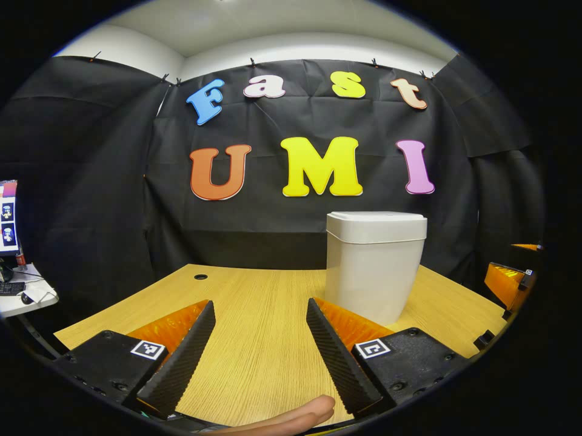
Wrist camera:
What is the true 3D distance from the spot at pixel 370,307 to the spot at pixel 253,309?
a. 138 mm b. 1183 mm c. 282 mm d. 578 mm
c.
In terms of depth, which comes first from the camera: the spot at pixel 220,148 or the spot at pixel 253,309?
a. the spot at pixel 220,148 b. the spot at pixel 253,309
b.
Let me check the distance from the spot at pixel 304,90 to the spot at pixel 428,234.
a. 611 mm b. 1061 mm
b.
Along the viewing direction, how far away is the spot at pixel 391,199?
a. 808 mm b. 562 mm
a.
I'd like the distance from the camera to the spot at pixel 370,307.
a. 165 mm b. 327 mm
b.
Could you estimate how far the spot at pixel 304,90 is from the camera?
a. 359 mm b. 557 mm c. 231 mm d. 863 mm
d.
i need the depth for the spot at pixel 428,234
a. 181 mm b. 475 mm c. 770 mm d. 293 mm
c.
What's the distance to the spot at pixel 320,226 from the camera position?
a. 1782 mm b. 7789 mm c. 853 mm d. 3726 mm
c.
